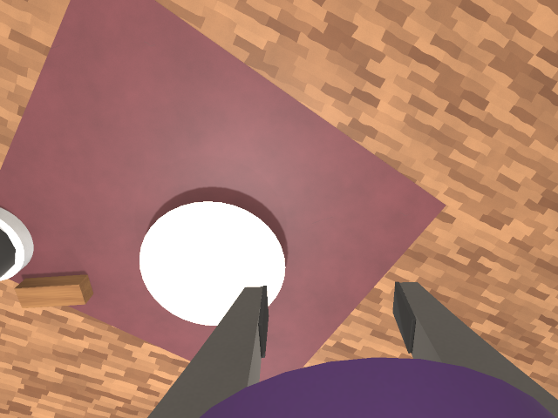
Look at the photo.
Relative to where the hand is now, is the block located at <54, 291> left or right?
From what I can see, left.
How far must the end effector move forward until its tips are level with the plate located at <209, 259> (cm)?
I'd say 28.9 cm.
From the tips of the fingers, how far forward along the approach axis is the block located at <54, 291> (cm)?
The block located at <54, 291> is 26.5 cm ahead.
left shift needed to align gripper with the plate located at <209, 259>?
yes
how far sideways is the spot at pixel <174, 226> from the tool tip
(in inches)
5.7 in to the left or so.
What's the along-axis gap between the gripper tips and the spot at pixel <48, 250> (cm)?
28.7 cm along the approach axis.
